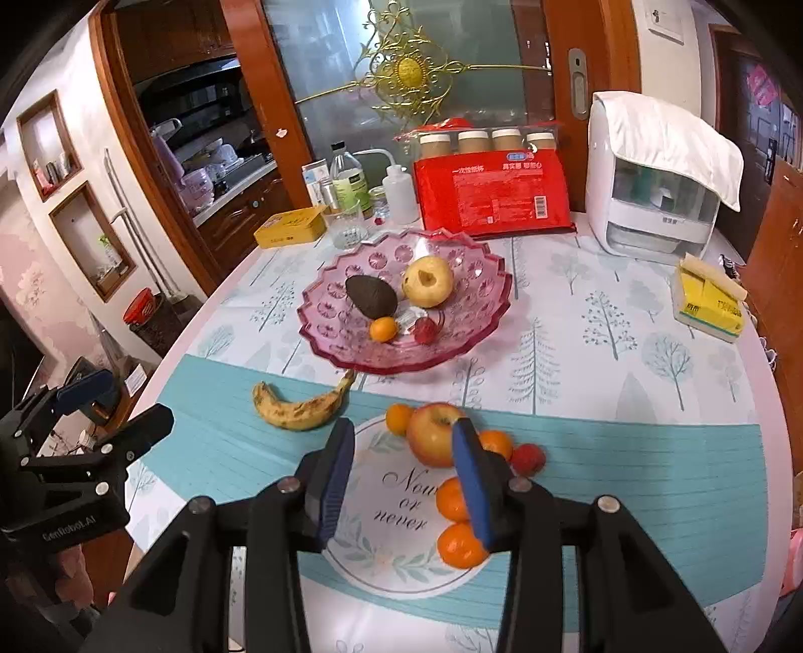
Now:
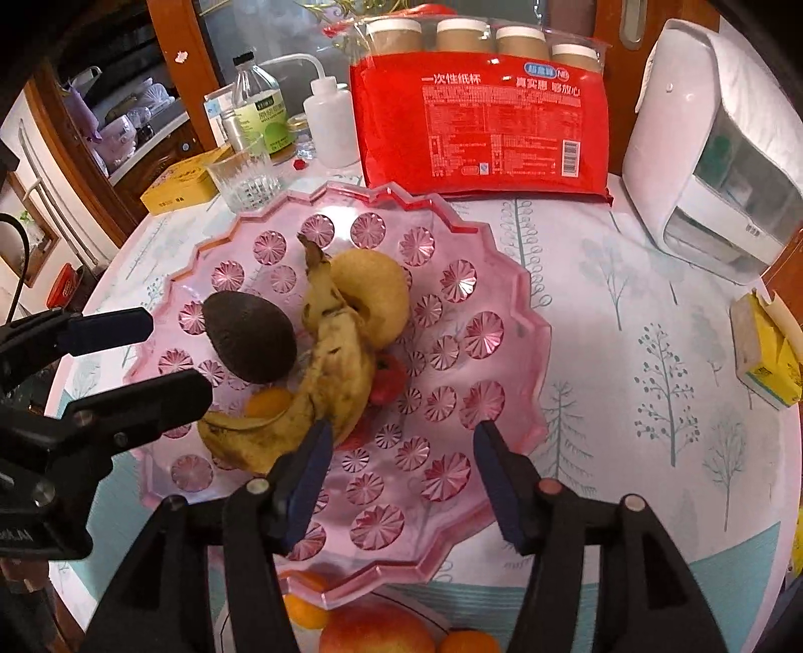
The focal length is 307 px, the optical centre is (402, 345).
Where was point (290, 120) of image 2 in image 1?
[370, 191]
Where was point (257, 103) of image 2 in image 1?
[350, 178]
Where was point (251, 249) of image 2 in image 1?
[367, 260]
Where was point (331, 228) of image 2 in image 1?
[411, 251]
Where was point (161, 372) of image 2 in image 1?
[319, 311]
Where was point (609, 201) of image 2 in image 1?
[574, 230]
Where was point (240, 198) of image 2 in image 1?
[341, 240]
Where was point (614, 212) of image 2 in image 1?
[578, 236]
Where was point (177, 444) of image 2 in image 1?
[330, 341]
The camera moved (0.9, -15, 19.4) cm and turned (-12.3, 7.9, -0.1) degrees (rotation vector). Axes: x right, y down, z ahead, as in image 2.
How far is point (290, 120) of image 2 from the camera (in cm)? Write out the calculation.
Match in image 1: (370, 191)
Lens distortion: too large to triangulate
Depth by eye ≈ 33.6 cm
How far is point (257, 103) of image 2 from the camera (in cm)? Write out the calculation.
Match in image 1: (350, 178)
Lens distortion: too large to triangulate
Depth by eye ≈ 28.6 cm
